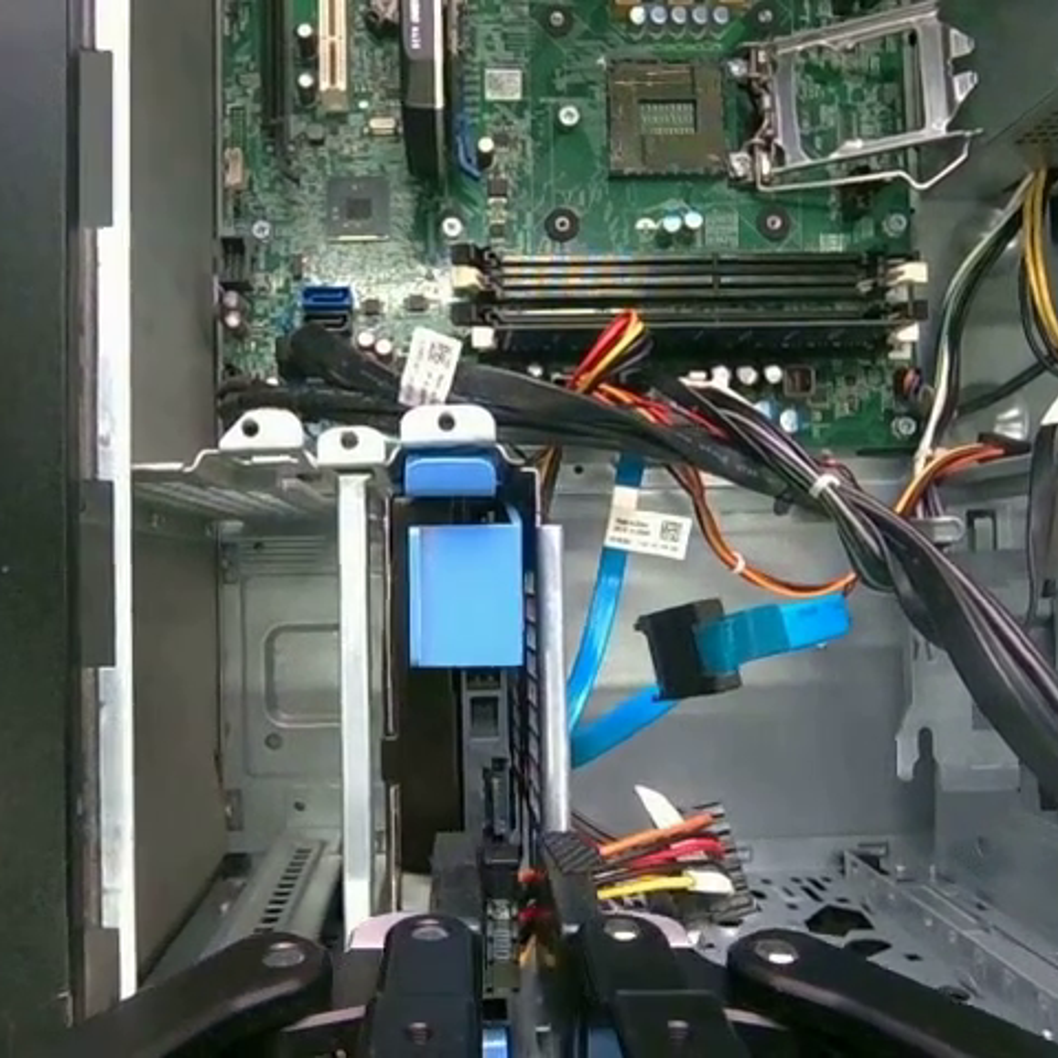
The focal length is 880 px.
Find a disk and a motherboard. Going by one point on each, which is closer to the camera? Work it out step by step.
Disk: at (468, 591), depth ≈ 16.1 cm
Motherboard: at (633, 131), depth ≈ 30.6 cm
Compare the depths: 16.1 < 30.6
Answer: disk
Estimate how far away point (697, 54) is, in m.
0.309
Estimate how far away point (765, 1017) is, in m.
0.102
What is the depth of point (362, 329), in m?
0.303
